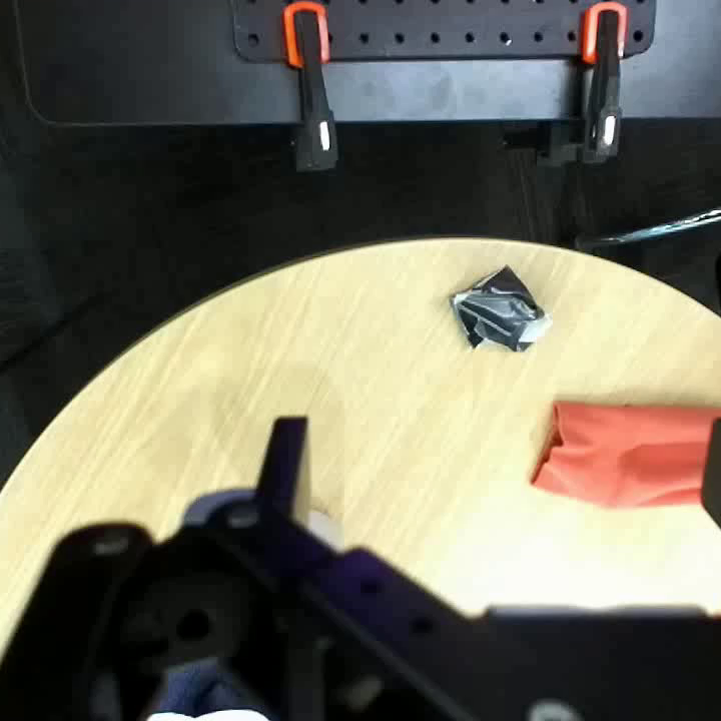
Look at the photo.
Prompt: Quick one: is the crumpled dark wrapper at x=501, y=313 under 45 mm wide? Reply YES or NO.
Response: NO

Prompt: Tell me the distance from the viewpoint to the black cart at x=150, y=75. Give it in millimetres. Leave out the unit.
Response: 543

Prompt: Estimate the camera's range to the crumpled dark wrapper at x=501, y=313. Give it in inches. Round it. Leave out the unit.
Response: 24

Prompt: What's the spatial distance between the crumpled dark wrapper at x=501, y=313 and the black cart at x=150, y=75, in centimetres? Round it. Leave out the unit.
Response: 33

